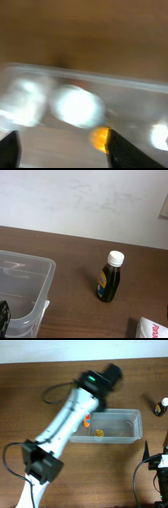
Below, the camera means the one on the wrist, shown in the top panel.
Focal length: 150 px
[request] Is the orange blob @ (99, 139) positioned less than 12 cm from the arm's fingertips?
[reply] No
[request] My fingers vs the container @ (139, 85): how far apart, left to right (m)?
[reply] Right 0.130 m
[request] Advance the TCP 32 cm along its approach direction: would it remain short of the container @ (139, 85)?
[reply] No
